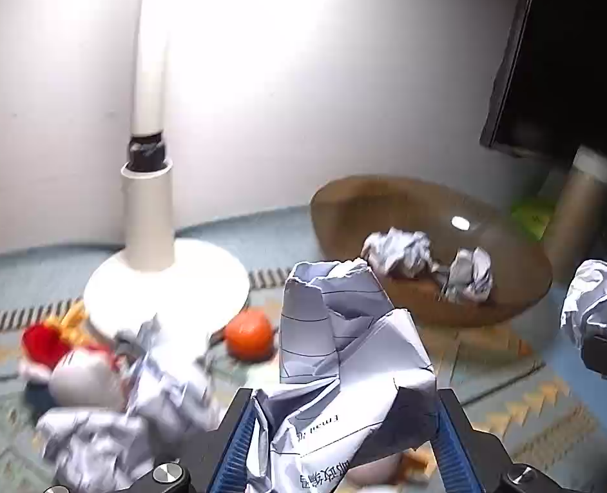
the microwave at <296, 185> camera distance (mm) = not in view
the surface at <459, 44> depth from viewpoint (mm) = 445
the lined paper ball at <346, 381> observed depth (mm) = 118
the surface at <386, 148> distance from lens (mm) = 489
